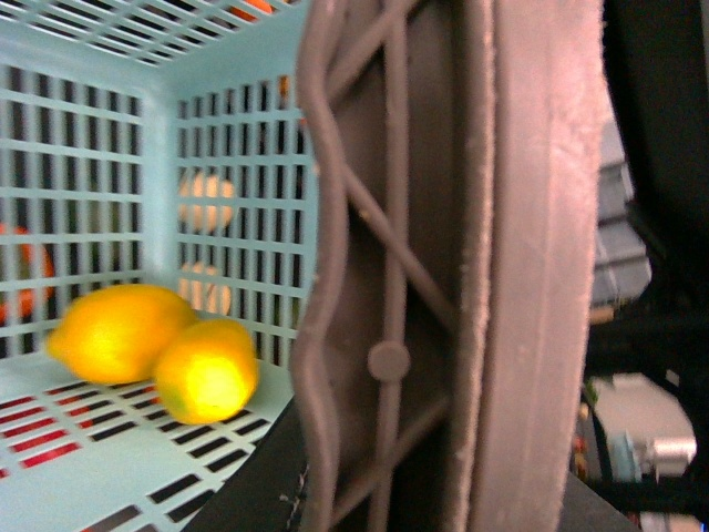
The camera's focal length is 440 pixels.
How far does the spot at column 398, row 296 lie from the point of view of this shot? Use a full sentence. From the lens, the spot at column 398, row 296 is about 2.8 inches away.
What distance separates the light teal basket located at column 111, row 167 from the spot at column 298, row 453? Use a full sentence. Between the light teal basket located at column 111, row 167 and the spot at column 298, row 453, the distance is 12.1 inches.
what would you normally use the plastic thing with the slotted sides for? it's normally used for holding or carrying things like fruit or groceries.
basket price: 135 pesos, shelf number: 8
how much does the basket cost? 135 pesos
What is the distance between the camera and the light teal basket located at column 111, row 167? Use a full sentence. Along the camera's viewing axis, the light teal basket located at column 111, row 167 is 12.3 inches out.
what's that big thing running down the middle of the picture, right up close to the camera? it's a brownish-grey ribbed piece, probably part of the gripper.
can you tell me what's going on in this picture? a close-up wrist camera view shows a brownish gripper piece in front of a pale teal slotted basket with two yellow lemon-like items in it.
